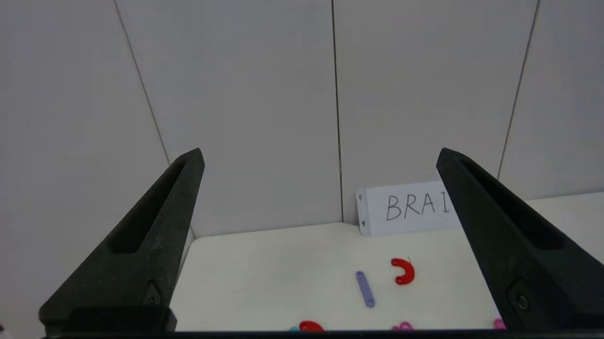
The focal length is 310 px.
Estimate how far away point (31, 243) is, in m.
0.74
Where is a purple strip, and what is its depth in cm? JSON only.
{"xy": [370, 302], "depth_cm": 57.5}
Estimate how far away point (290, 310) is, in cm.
58.3
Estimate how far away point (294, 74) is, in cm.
60.2
